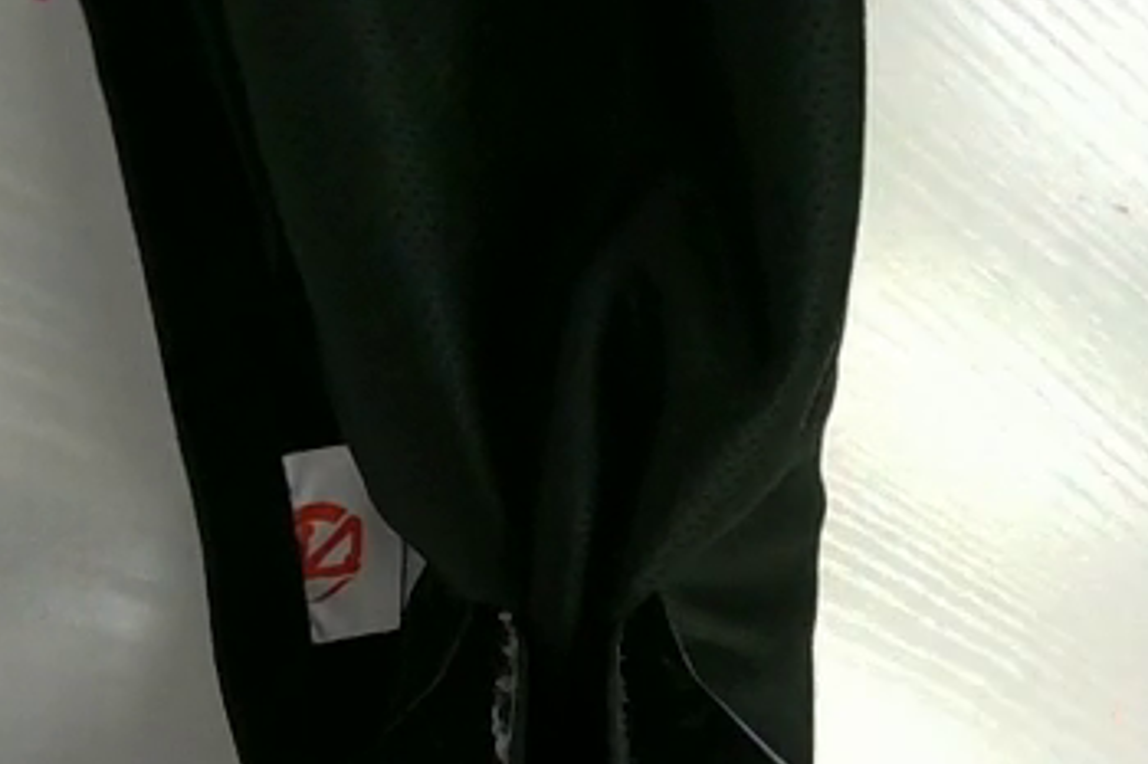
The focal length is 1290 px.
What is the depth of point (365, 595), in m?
0.178
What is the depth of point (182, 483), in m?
0.171
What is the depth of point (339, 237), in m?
0.124
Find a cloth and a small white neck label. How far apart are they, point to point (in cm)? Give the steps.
Cloth: pixel (503, 139), depth: about 12.7 cm
Small white neck label: pixel (349, 552), depth: about 17.6 cm
Gap across the image: about 5.1 cm
Depth gap = 17.6 - 12.7 = 4.9 cm
Distance = sqrt(gap across the image^2 + depth gap^2) = sqrt(5.1^2 + 4.9^2) = 7.1 cm
